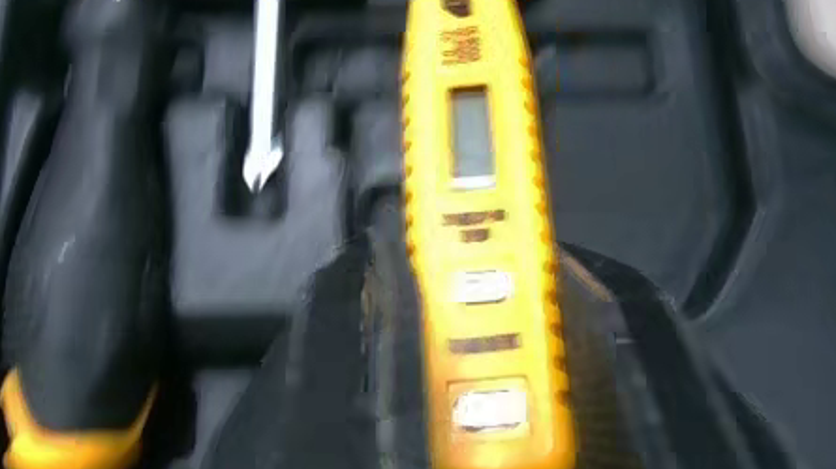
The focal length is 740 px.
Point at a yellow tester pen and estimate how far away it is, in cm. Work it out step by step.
Position in the image: (476, 167)
Edges: (405, 158), (539, 143)
Size in the image = √((539 − 405)² + (158 − 143)²) = 135 px
True size ≈ 1.9 cm
Depth = focal length × true size ÷ size in the image = 740 × 1.9 ÷ 135 = 10.4 cm
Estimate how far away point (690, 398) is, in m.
0.065
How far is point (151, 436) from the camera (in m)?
0.120
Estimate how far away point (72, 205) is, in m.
0.114
